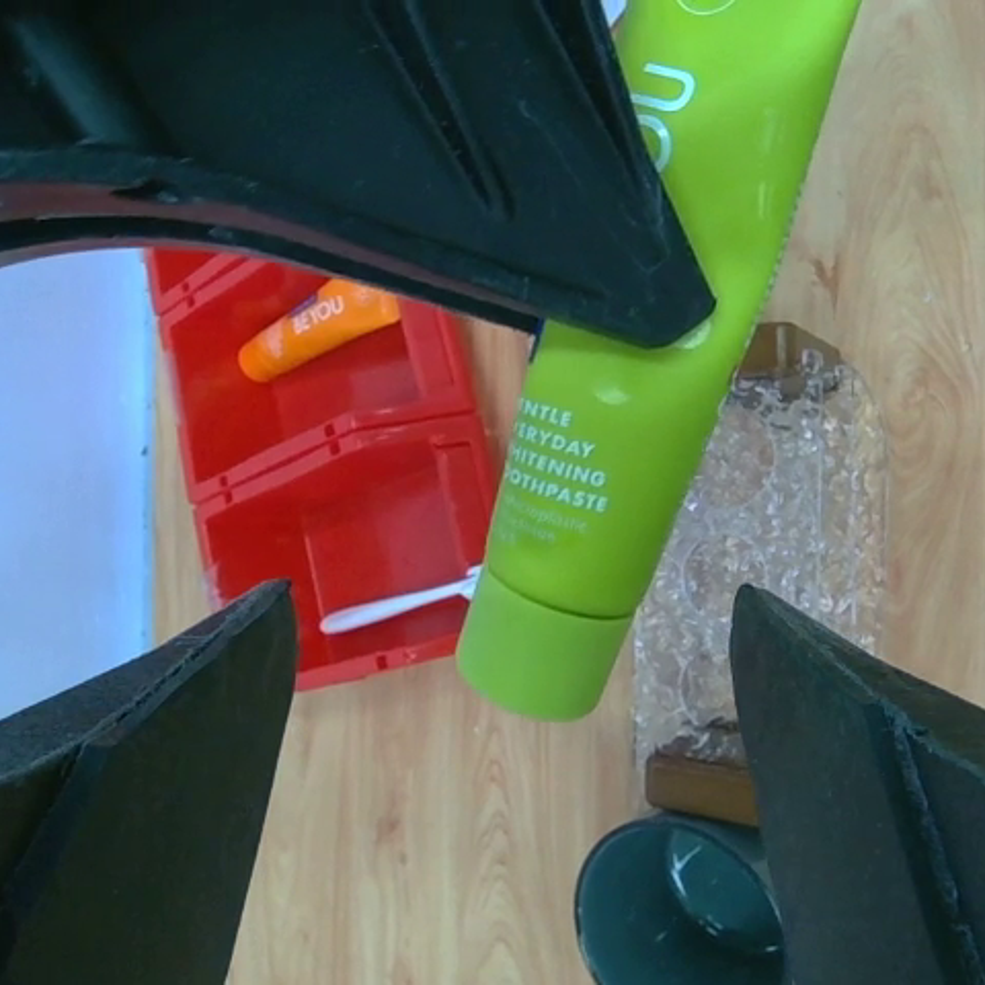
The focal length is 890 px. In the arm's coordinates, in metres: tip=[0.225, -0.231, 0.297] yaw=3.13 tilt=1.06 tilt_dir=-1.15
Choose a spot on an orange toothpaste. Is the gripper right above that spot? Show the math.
Orange toothpaste: at (349, 308)
Where the gripper would land: (514, 604)
Gap right in the picture ≈ -0.282 m
Gap up in the picture ≈ 0.133 m
Picture right, in the arm's axes = (cos(yaw), sin(yaw)) = (cos(3.13), sin(3.13)) = (-1.000, 0.012)
Picture up, in the arm's axes = (-sin(yaw), cos(yaw)) = (-0.012, -1.000)
Move = gap right * picture right + gap up * picture up = -0.282 * (-1.000, 0.012) + 0.133 * (-0.012, -1.000) = (0.280, -0.136) m
Goal = tip + move = (0.225, -0.231) + (0.280, -0.136) = (0.505, -0.367) m
Distance to move = sqrt(0.280^2 + (-0.136)^2) = 0.311 m
Lined up (within 0.02 m)? 0.311 >= 0.02, so no
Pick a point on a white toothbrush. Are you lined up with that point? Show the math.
White toothbrush: at (343, 620)
Where the gripper would land: (514, 604)
Gap right in the picture ≈ -0.313 m
Gap up in the picture ≈ -0.047 m
Picture right, in the arm's axes = (cos(yaw), sin(yaw)) = (cos(3.13), sin(3.13)) = (-1.000, 0.012)
Picture up, in the arm's axes = (-sin(yaw), cos(yaw)) = (-0.012, -1.000)
Move = gap right * picture right + gap up * picture up = -0.313 * (-1.000, 0.012) + (-0.047) * (-0.012, -1.000) = (0.314, 0.043) m
Goal = tip + move = (0.225, -0.231) + (0.314, 0.043) = (0.539, -0.188) m
Distance to move = sqrt(0.314^2 + 0.043^2) = 0.317 m
Lined up (within 0.02 m)? 0.317 >= 0.02, so no
